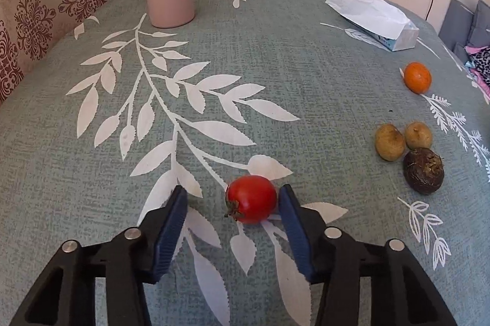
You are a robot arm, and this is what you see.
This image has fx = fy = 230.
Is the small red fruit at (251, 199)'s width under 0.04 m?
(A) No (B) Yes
B
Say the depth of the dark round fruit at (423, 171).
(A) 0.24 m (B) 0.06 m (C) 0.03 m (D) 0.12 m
D
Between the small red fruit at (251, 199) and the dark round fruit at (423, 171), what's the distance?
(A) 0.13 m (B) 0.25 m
A
